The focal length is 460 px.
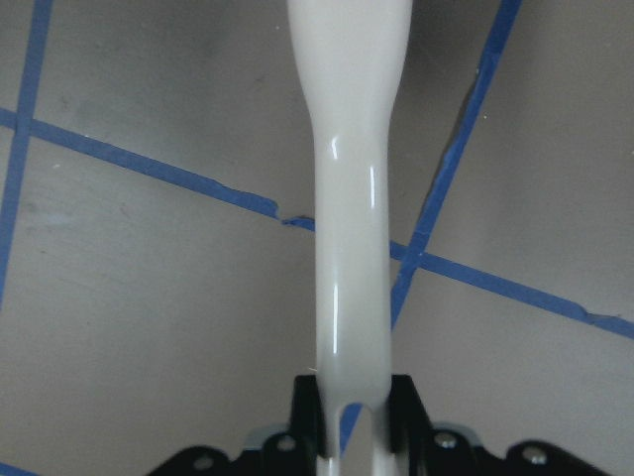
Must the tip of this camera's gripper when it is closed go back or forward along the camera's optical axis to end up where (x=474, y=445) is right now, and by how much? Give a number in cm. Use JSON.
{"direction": "back", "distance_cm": 4.5}

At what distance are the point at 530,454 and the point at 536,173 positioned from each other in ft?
0.614

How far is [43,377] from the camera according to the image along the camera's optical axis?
300 mm

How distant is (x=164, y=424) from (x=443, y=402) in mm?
183

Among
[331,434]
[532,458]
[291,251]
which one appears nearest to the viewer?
[532,458]

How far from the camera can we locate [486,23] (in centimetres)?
23.9

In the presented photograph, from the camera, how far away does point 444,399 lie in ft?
0.947

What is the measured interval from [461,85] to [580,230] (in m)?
0.107

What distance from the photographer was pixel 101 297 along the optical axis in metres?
0.285

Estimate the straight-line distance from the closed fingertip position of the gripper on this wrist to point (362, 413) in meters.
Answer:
0.107

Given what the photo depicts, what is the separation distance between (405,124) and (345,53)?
0.387ft

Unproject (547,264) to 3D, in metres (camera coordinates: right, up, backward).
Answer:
(0.130, -0.017, -0.266)

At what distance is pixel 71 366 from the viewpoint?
0.976 ft

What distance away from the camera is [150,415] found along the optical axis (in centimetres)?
30.3

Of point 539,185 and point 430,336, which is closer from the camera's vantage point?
point 539,185

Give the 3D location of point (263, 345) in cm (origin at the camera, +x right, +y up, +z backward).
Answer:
(-3.8, -6.9, -28.7)

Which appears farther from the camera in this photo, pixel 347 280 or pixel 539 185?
pixel 539 185

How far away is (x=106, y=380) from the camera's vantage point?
298mm

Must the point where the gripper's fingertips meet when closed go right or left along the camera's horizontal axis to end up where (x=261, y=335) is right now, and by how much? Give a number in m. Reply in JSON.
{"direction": "left", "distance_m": 0.049}

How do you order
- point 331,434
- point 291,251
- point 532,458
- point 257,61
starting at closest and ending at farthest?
1. point 532,458
2. point 331,434
3. point 257,61
4. point 291,251

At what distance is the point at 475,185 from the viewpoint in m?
0.258

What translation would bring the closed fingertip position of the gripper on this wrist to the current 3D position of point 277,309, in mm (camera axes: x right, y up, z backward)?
(-39, 14, -122)

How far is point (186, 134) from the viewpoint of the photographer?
260 millimetres

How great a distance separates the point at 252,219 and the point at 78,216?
10.5 centimetres

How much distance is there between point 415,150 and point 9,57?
23.4 cm

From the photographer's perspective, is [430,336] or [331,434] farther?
[430,336]

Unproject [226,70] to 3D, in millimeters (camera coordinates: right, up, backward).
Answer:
(-53, 90, -251)
